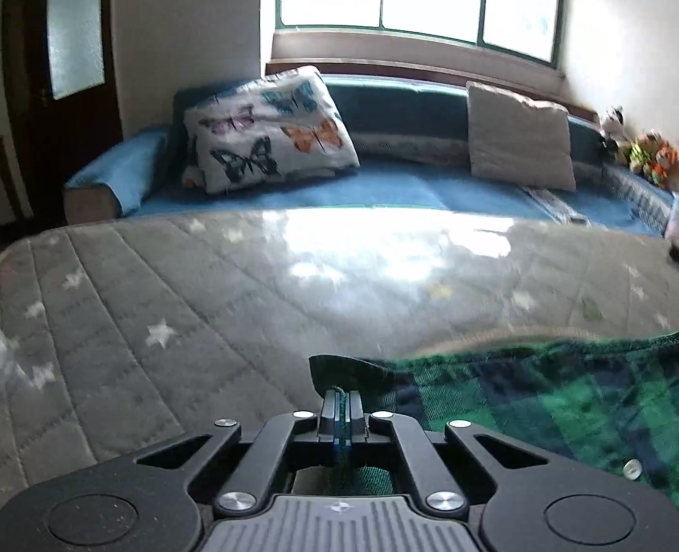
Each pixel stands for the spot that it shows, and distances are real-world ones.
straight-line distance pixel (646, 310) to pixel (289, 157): 1216 millimeters
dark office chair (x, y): no dark office chair visible
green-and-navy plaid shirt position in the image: (555, 407)
